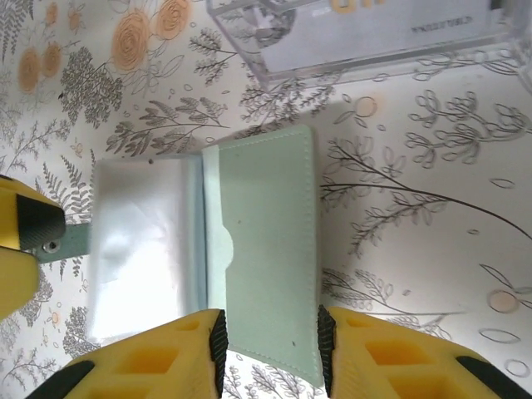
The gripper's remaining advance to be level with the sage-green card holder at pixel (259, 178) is 73 millimeters.
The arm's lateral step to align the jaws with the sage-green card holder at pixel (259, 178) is 5 millimeters to the left.
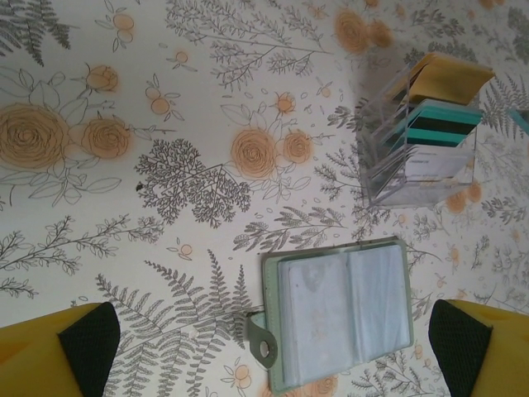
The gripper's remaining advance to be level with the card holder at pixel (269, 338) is 72 millimeters.
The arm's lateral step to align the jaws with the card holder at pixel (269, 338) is 1 millimeter to the left.
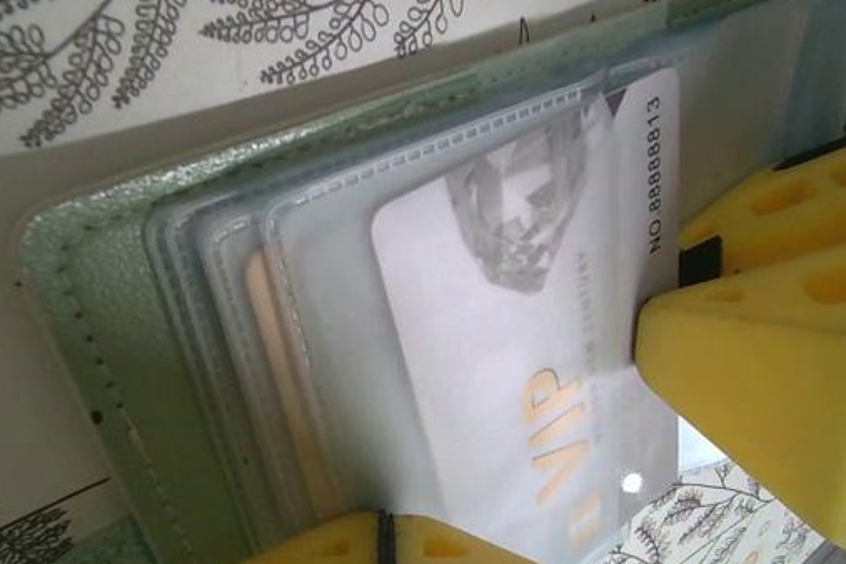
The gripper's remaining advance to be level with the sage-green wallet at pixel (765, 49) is 61 millimeters.
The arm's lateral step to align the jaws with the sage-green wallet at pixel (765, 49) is 72 millimeters to the right.
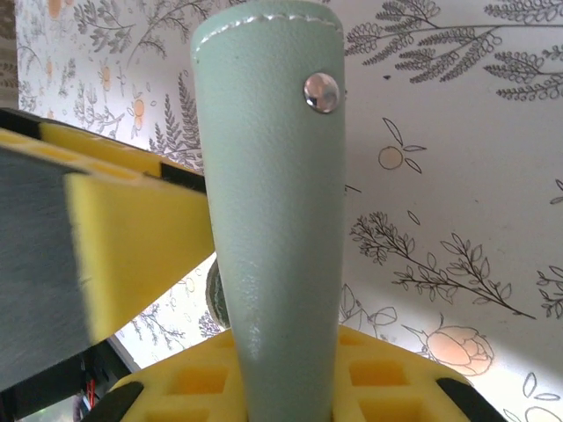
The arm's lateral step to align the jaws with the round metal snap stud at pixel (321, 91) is 5 millimeters to the right.
